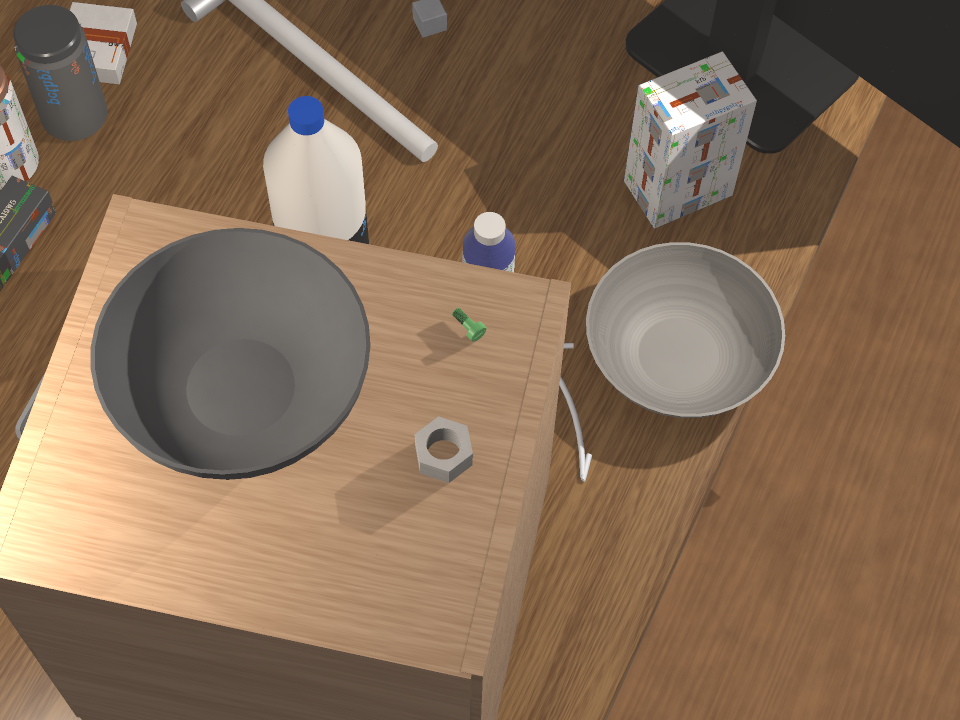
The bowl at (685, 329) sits 1.73 meters from the camera.
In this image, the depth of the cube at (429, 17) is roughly 1.87 meters.
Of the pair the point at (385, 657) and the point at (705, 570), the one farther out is the point at (705, 570).
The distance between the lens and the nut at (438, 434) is 1.25 meters.
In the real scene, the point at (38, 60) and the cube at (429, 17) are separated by 0.42 meters, point to point.
